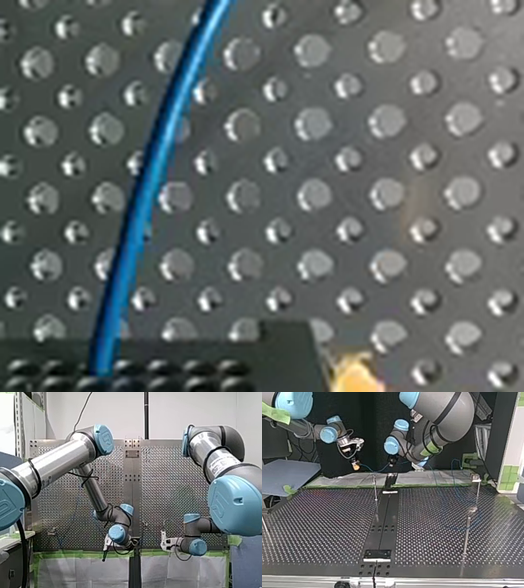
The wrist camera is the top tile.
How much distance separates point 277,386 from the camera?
0.127 m

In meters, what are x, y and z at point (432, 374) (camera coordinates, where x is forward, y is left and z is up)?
(0.338, -0.048, -0.051)

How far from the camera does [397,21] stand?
1.068 ft

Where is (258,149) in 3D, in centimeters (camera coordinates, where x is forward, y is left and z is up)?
(33.3, 0.1, 1.3)

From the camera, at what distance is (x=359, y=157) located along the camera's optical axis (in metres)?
0.335

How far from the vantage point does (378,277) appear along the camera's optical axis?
334 mm

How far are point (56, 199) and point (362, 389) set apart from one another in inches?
8.73

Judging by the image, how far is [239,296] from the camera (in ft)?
1.109

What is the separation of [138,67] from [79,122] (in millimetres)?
23

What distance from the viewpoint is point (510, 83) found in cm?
32.7

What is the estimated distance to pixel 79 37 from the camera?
1.104 ft

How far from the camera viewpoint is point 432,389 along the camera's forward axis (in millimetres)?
333

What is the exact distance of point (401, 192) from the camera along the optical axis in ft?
1.090

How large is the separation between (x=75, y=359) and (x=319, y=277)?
0.210 metres

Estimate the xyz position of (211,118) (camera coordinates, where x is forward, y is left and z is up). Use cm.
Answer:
(33.4, 1.4, 2.2)

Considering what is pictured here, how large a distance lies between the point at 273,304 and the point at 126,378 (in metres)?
0.212

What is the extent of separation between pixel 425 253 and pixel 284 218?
0.129ft
